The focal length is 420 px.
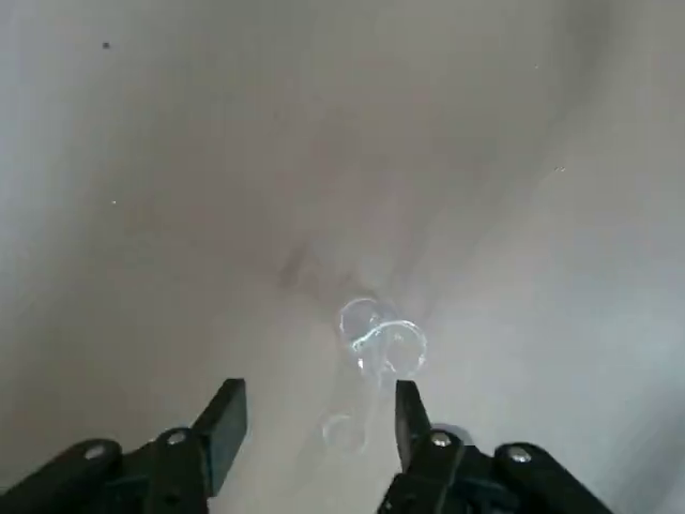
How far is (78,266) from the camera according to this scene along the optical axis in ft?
0.85

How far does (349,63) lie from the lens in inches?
10.84

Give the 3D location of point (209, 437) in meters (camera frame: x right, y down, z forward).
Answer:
(-0.036, 0.047, 0.111)

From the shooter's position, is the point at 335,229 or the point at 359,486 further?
the point at 359,486

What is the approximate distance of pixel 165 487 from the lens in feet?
0.26

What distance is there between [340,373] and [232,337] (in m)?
0.09

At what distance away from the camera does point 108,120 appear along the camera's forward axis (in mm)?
244

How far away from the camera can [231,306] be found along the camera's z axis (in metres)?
0.29

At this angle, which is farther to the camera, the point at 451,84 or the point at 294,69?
the point at 451,84

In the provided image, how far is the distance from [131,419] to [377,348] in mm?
188

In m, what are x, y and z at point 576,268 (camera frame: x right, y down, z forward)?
(0.210, 0.005, 0.373)

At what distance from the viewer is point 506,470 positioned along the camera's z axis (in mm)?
94

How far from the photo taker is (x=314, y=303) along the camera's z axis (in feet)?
1.02

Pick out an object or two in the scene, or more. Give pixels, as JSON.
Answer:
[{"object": "small clear glass beaker", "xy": [377, 343]}]

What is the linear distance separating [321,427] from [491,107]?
0.28 meters

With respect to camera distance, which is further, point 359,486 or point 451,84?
point 359,486

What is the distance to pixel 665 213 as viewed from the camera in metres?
0.39

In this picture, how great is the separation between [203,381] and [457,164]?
248mm
